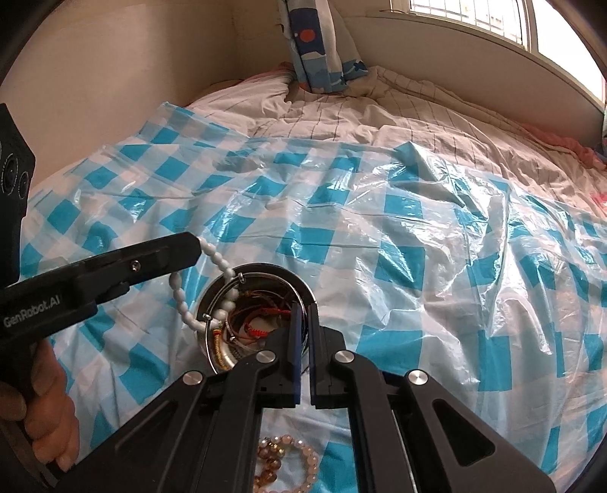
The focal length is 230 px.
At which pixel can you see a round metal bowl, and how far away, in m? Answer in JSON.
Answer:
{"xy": [304, 292], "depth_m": 0.181}

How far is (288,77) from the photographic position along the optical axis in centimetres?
67.0

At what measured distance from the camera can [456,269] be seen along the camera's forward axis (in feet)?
0.737

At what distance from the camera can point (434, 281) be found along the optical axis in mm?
223

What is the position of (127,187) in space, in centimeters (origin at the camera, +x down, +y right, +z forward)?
(-12.4, -33.0, 32.8)

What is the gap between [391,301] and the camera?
0.215 metres

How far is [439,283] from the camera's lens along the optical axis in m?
0.220

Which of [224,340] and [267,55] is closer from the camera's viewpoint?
[224,340]

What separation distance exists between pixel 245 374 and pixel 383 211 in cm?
28.7

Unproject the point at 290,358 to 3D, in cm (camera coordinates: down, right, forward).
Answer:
(3.9, -0.5, 8.1)

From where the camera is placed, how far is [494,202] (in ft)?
0.938

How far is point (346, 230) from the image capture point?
0.280 m

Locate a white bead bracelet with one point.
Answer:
(205,288)

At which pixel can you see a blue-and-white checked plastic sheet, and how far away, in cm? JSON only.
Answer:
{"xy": [379, 235], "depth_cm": 27.1}

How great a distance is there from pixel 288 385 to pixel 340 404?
0.019 m

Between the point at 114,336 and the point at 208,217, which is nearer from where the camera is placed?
the point at 114,336

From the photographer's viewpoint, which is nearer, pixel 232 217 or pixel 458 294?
pixel 458 294

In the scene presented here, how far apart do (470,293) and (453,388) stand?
100mm

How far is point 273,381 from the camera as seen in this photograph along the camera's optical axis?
7.0cm

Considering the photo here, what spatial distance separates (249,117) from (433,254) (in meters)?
0.596

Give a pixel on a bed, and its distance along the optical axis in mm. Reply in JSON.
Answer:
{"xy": [436, 114], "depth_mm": 557}
